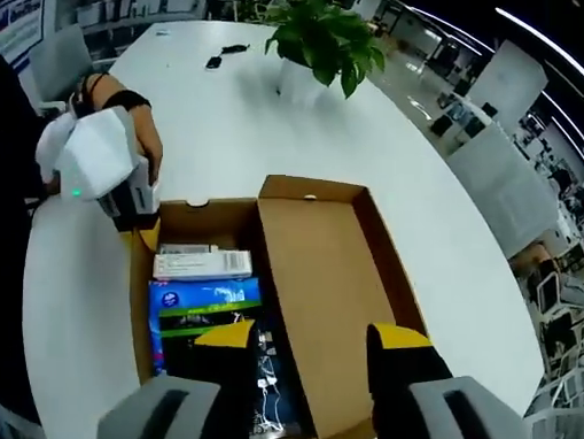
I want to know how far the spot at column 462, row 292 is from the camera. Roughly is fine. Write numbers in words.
Forty-three centimetres
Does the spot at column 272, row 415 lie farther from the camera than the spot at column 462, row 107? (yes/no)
No
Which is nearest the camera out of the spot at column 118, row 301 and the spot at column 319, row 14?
The spot at column 118, row 301
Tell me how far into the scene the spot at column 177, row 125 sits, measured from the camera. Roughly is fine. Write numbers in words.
Forty-seven centimetres
